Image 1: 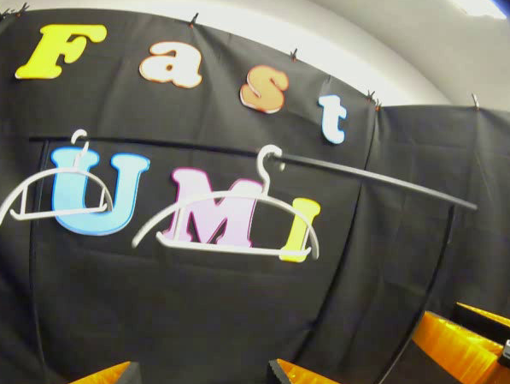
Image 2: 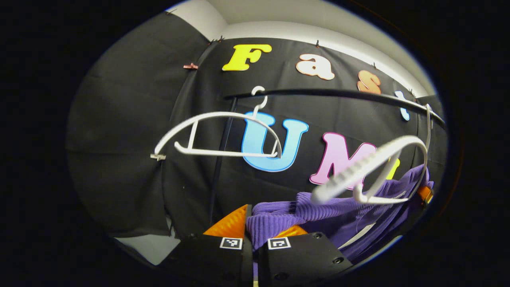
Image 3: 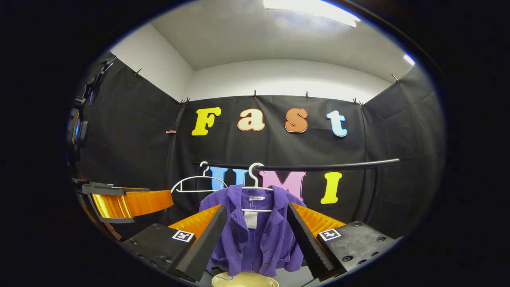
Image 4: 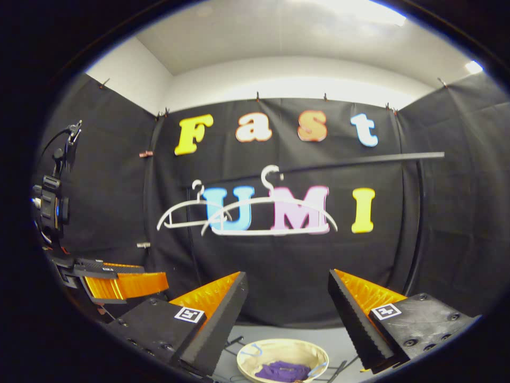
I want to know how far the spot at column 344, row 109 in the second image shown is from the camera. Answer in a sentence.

Along the camera's viewing axis, the spot at column 344, row 109 in the second image shown is 0.536 metres out.

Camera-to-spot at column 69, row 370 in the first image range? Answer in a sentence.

The z-distance from the camera to the spot at column 69, row 370 in the first image is 0.715 metres.

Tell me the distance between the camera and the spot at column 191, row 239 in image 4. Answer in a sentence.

The distance between the lens and the spot at column 191, row 239 in image 4 is 1.018 metres.

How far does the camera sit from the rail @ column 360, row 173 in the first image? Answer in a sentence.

From where the picture was taken, the rail @ column 360, row 173 in the first image is about 0.436 metres away.

